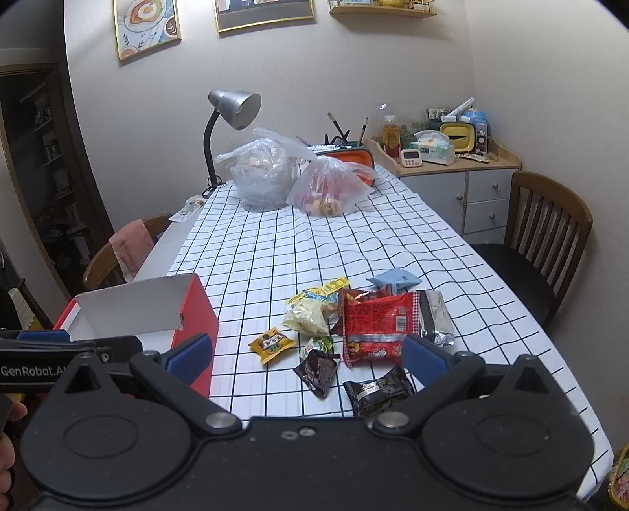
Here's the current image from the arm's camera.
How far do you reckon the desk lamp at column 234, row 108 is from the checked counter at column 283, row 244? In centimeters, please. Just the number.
48.2
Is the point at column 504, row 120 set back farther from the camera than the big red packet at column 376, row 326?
yep
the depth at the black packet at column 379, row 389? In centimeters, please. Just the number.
31.1
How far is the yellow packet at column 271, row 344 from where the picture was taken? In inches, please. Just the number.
15.7
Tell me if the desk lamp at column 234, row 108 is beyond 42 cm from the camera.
yep
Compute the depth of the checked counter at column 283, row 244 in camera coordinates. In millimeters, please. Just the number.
676
